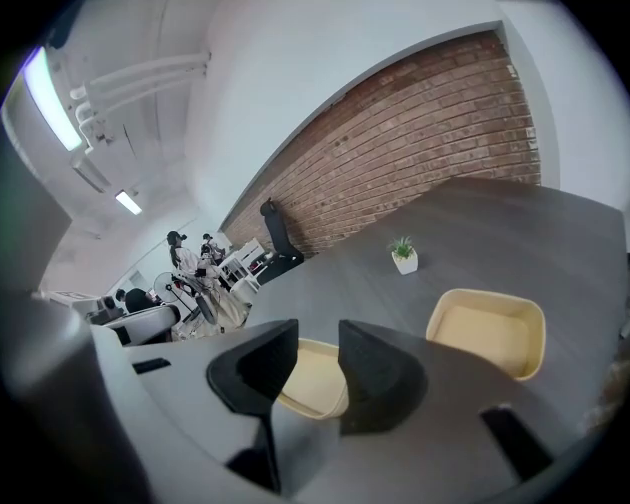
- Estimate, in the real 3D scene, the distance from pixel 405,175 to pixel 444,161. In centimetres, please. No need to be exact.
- 24 centimetres
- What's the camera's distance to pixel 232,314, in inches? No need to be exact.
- 76 inches
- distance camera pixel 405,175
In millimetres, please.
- 757 millimetres
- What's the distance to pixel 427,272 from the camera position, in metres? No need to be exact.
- 0.29 metres
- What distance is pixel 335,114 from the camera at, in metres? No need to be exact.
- 0.74 metres
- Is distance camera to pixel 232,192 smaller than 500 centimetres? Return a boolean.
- true
